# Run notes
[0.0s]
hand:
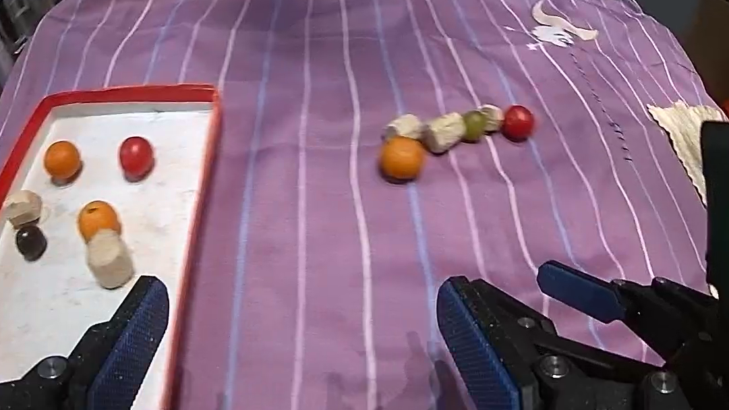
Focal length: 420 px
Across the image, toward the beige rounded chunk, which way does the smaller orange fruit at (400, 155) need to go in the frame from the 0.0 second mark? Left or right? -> Left
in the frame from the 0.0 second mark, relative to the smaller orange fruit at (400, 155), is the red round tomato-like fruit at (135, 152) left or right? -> Left
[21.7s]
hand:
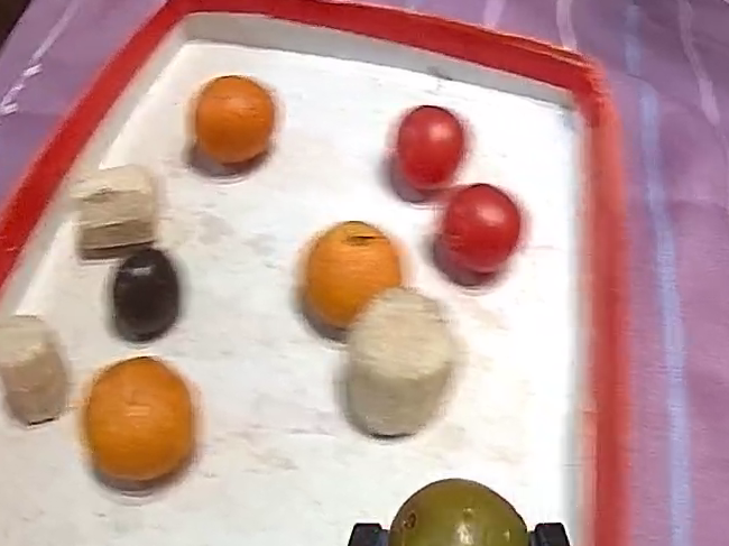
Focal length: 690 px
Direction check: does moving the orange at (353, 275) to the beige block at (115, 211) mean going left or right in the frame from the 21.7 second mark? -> Left
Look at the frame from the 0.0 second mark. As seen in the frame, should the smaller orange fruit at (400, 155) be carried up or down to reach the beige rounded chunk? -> Down
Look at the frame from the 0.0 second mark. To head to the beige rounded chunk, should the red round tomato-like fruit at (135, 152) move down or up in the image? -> Down
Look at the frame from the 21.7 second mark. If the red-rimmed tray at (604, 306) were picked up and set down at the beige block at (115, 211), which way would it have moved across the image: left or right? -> Left
